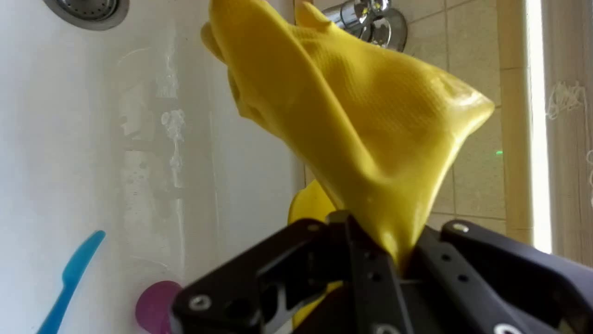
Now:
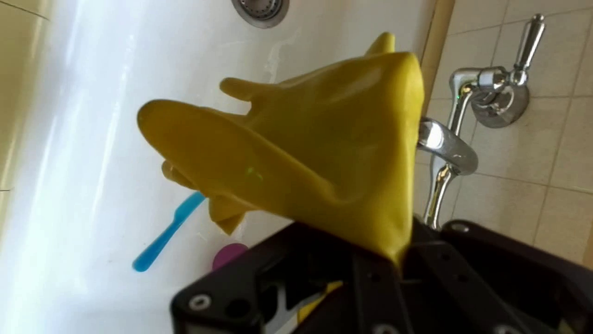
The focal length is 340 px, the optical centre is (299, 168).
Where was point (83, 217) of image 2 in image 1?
out of view
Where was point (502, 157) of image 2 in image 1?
hidden
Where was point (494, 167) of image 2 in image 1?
hidden
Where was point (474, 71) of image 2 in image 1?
[335, 10]
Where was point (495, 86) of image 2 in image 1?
[360, 20]
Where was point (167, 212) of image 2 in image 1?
[53, 280]
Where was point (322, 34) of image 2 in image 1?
[181, 20]
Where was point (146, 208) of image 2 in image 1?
[20, 285]
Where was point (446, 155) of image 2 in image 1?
hidden
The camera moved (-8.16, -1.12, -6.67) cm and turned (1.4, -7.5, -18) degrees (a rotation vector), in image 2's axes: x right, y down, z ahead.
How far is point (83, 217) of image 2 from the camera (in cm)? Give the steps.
Same point in image 1: out of view, so can't triangulate
Depth ~ 48.5 cm
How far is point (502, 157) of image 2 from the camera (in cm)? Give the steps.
Same point in image 1: hidden, so can't triangulate
Depth ~ 46.6 cm
